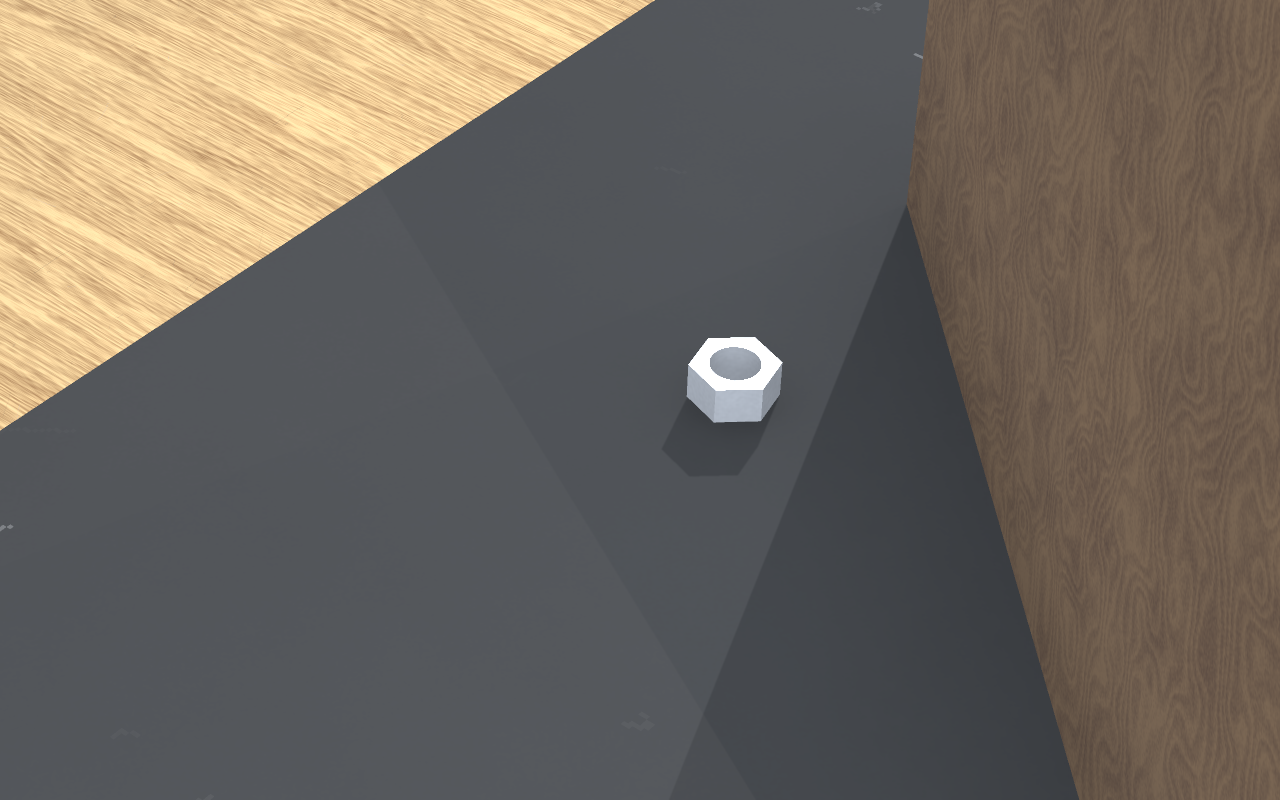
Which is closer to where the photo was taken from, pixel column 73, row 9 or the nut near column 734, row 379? nut near column 734, row 379
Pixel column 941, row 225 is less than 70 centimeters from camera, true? yes
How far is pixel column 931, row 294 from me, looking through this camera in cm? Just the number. 46.8
